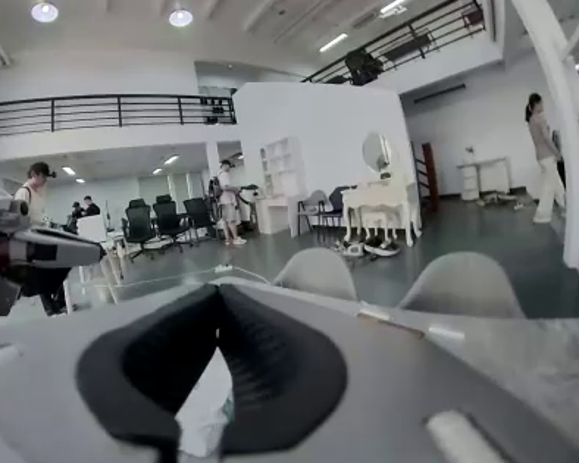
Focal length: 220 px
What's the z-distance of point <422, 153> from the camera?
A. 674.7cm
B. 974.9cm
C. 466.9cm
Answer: C. 466.9cm
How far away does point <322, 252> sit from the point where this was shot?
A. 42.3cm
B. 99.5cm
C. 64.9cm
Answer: B. 99.5cm
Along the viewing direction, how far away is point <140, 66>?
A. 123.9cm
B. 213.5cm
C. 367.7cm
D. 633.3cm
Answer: C. 367.7cm
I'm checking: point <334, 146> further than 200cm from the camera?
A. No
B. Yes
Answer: B. Yes
